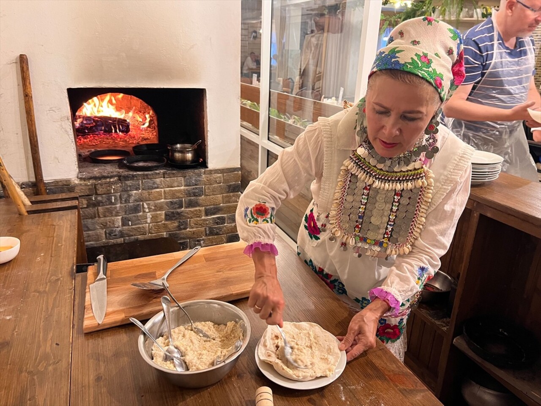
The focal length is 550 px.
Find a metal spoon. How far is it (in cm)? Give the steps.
Position in the image: (171, 345)
Endpoints: (162, 296), (179, 370)
Span in the image = √((179 − 162)² + (370 − 296)²) = 76 px
Actual span ≈ 18.1 cm
Distance from the camera = focal length × actual span ÷ span in the image = 550 × 18.1 ÷ 76 = 131.0 cm
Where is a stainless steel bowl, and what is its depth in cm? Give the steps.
Position in the image: (196, 315)
Endpoints: (148, 363), (243, 313)
Span in the image = √((243 − 148)² + (363 − 313)²) = 107 px
Actual span ≈ 26.7 cm
Distance from the camera = focal length × actual span ÷ span in the image = 550 × 26.7 ÷ 107 = 137.2 cm
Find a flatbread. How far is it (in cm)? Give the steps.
Position in the image: (303, 348)
Endpoints: (260, 343), (340, 356)
Span in the image = √((340 − 260)² + (356 − 343)²) = 81 px
Actual span ≈ 19.9 cm
Distance from the camera = focal length × actual span ÷ span in the image = 550 × 19.9 ÷ 81 = 135.1 cm
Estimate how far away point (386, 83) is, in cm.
137.4
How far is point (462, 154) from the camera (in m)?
1.542
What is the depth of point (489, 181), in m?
2.114
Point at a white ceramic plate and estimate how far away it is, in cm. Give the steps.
Position in the image: (299, 384)
Endpoints: (260, 369), (341, 374)
Span in the image = √((341 − 260)² + (374 − 369)²) = 81 px
Actual span ≈ 18.8 cm
Distance from the camera = focal length × actual span ÷ span in the image = 550 × 18.8 ÷ 81 = 127.7 cm
